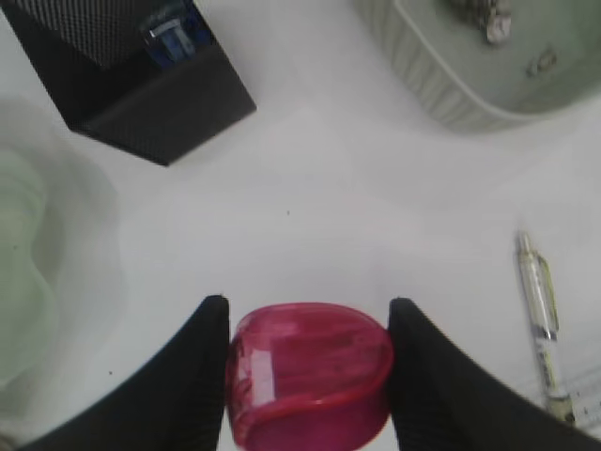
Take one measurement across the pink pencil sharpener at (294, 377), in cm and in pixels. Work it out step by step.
Physical size ≈ 3.4 cm
Edges: (227, 377), (387, 377)
Size in the image = 387 − 227 = 160 px
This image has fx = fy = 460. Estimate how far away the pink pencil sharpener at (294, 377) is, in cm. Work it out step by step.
Distance = focal length × physical size ÷ size in the image = 460 × 3.4 ÷ 160 = 9.8 cm
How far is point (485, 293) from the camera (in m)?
0.284
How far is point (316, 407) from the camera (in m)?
0.091
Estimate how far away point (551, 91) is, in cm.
25.8
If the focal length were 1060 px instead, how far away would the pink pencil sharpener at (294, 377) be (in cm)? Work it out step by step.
Distance = focal length × physical size ÷ size in the image = 1060 × 3.4 ÷ 160 = 22.5 cm
